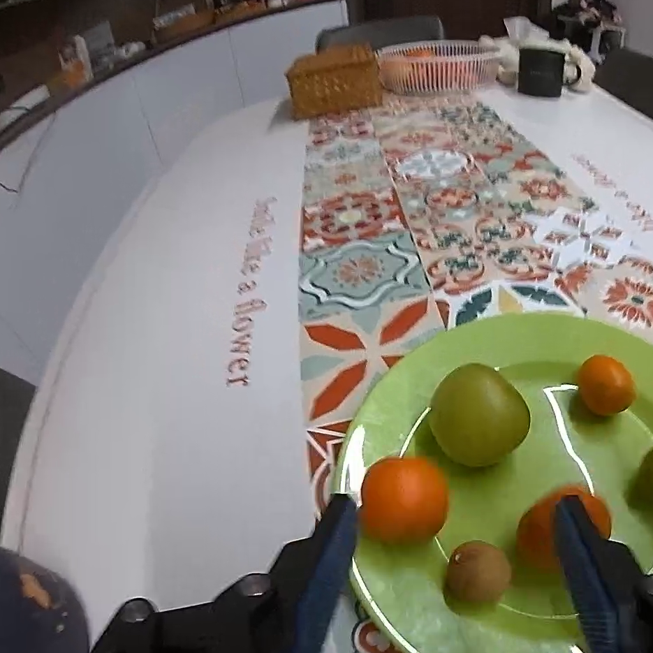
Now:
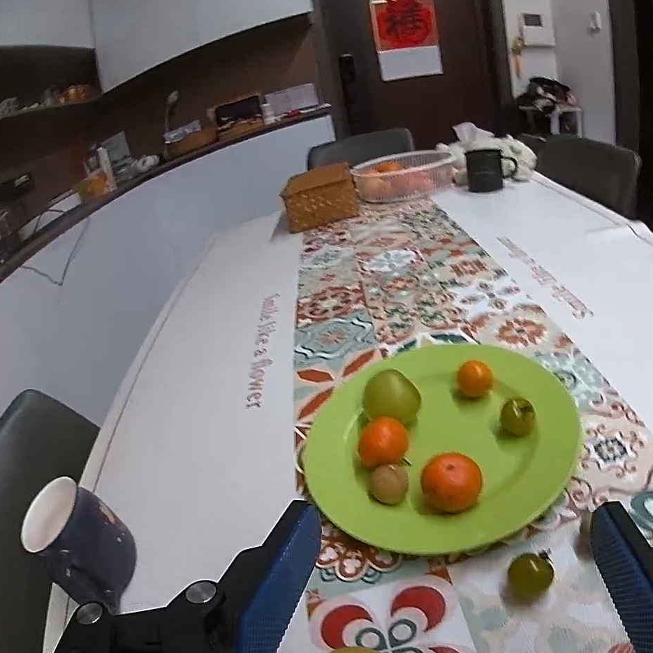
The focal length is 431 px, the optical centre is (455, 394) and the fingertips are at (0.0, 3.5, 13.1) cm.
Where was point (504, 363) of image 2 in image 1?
[641, 361]
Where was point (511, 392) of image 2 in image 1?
out of view
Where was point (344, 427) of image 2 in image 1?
[396, 452]
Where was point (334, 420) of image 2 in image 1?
[378, 435]
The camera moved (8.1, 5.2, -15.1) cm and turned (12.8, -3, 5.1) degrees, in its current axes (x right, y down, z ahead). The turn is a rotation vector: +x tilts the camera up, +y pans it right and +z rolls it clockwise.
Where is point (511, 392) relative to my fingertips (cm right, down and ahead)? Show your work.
Same point in image 1: out of view, so can't triangulate
Depth by eye ≈ 36.8 cm
Right of the camera = (x - centre x) · depth / focal length = (511 - 455) · 36.8 / 431 = 4.8 cm
Down from the camera = (y - centre y) · depth / focal length = (392 - 394) · 36.8 / 431 = -0.2 cm
From the fingertips = (right, down, depth) - fingertips = (4.8, -0.2, 36.8) - (0.0, 3.5, 13.1) = (4.8, -3.7, 23.7) cm
Between the fingers? no
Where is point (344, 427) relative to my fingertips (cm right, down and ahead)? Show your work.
Same point in image 1: (396, 452)
Lens distortion: small
With the camera's turn undone = (396, 452) rotated by (-12.8, 3, -5.1) degrees = (426, 559)
Shift in y = 559 - 427 = 132 px
Pixels from centre = 559 - 394 = 165 px
Depth = (focal length · move down - pixels from centre · move ahead) / shift = (431 · 5.2 - 165 · (-15.1)) / 132 = (2241.2 - (-2491.5)) / 132 = 4732.7 / 132 = 35.9 cm
Right of the camera ≈ -9.5 cm
Down from the camera ≈ 2.8 cm
From the fingertips = (right, down, depth) - fingertips = (-9.5, 2.8, 35.9) - (0.0, 3.5, 13.1) = (-9.5, -0.7, 22.8) cm
Between the fingers? no
